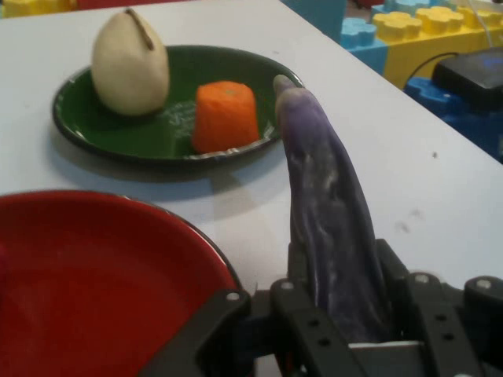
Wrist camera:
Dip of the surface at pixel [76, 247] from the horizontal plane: 26 degrees
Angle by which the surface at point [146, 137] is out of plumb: 88 degrees
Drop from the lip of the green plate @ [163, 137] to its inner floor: 1.2 inches
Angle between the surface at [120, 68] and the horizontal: 77 degrees
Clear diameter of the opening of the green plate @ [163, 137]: 8.3 inches
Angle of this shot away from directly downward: 53 degrees
